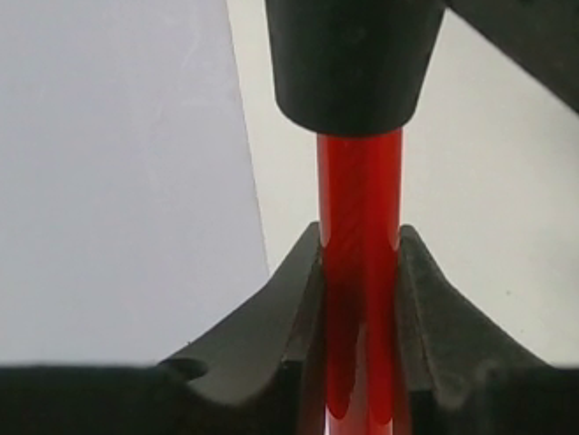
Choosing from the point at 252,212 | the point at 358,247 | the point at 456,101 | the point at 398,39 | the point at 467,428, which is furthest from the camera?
the point at 252,212

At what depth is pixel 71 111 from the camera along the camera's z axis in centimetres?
52.9

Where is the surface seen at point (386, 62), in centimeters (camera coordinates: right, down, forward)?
(1.2, -1.9, 8.1)

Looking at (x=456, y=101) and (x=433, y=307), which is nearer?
(x=433, y=307)

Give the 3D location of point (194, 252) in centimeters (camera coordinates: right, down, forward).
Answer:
(-7.9, 2.9, 60.4)

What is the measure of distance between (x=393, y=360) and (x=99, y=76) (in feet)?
1.516

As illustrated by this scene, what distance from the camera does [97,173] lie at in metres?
0.552

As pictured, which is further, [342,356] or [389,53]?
[342,356]

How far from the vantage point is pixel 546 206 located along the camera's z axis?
8.92 inches

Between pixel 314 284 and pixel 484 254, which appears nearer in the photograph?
pixel 314 284

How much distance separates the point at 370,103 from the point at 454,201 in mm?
209

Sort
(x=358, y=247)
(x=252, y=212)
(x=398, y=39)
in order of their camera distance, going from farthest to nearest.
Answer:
(x=252, y=212)
(x=358, y=247)
(x=398, y=39)

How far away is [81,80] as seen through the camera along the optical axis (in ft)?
1.719

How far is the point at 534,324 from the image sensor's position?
255 mm

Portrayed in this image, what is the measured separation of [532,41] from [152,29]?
512 mm

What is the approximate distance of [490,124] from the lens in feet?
0.802

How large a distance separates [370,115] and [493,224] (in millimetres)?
189

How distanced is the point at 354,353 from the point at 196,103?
47.0 cm

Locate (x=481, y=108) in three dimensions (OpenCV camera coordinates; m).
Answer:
(0.071, -0.041, 0.247)

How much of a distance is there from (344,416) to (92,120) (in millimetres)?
457

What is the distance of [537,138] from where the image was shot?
22.1 centimetres

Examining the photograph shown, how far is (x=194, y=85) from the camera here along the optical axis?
554 millimetres

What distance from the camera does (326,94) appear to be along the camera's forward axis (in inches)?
3.33
